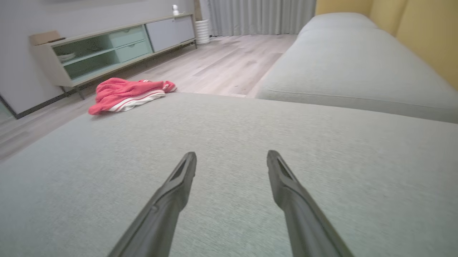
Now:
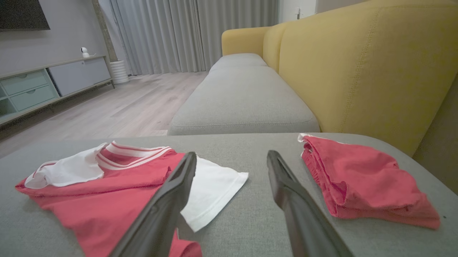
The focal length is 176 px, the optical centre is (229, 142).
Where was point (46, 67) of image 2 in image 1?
[144, 24]
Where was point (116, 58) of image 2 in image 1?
[201, 17]
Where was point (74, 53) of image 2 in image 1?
[166, 11]
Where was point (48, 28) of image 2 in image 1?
out of view
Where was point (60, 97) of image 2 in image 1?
[153, 53]
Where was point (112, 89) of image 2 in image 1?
[194, 49]
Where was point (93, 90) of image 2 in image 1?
[179, 49]
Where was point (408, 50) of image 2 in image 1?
out of view
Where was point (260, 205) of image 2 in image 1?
[419, 214]
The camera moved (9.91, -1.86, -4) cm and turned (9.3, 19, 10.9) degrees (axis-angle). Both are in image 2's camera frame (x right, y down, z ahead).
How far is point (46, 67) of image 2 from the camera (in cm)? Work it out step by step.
Same point in image 1: (144, 24)
Lens distortion: too large to triangulate
Estimated depth ≈ 174.8 cm
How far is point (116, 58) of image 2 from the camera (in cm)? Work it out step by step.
Same point in image 1: (201, 17)
Lens distortion: small
Corrected for the turn = (201, 17) rotated by (-9.3, -19, -10.9) degrees = (119, 56)
Shift in x = 119 − 116 = 3 px, too small to triangulate
Estimated depth ≈ 304.3 cm
